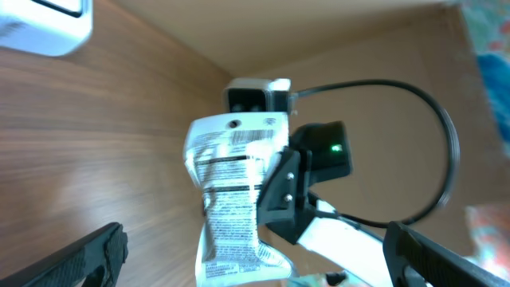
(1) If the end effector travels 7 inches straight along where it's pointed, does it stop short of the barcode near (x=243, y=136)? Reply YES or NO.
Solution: NO
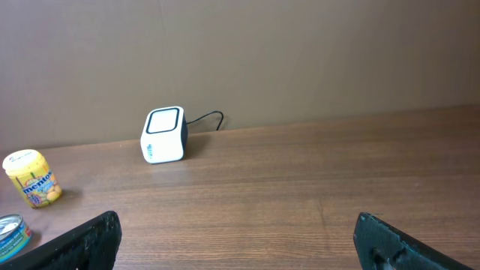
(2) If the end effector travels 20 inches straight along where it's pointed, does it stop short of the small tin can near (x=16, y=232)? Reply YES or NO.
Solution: NO
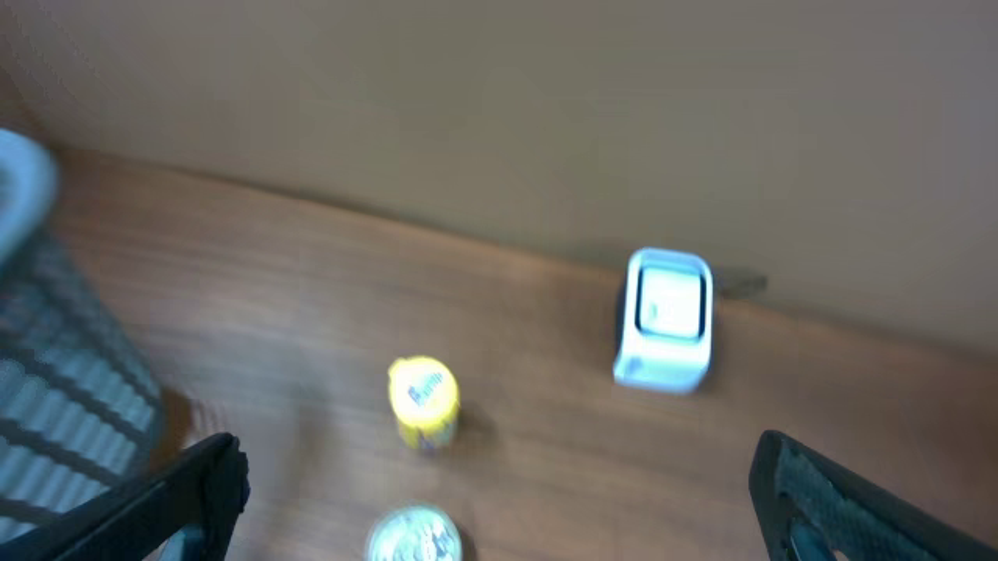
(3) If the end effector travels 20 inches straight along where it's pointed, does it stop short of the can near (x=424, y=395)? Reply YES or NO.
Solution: NO
